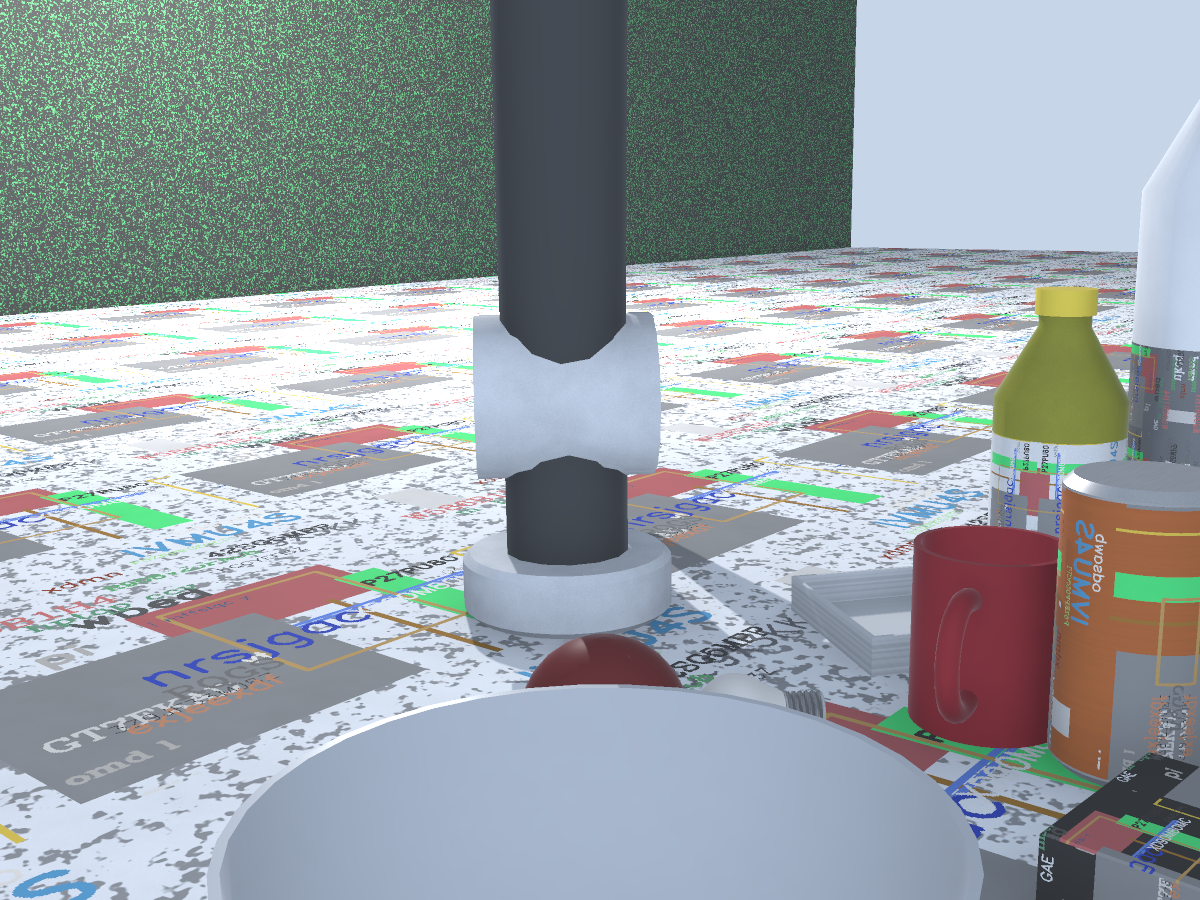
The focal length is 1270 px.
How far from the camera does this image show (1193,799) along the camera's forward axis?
17.23 inches

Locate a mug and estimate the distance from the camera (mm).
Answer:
(993, 635), 536 mm

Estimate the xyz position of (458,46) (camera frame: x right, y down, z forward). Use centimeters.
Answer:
(-40.2, -114.6, 362.1)

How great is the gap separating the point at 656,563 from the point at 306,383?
104.2 centimetres

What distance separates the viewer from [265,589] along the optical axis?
0.781 meters

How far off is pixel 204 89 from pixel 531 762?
2915mm

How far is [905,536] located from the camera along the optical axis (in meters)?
0.881

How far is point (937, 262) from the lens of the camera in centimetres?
423.5

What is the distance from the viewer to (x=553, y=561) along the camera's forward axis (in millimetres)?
701

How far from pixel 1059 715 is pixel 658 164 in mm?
4022

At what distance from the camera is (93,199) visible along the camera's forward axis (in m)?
2.838

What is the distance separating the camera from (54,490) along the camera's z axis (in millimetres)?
1058

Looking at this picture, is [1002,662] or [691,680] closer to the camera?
[1002,662]

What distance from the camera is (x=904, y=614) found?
0.709 metres

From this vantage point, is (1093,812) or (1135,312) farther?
(1135,312)

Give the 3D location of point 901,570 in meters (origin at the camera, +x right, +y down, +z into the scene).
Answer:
(0.175, 0.070, 0.739)

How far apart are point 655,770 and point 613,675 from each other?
2.28 inches

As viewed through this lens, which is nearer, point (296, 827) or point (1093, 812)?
point (296, 827)
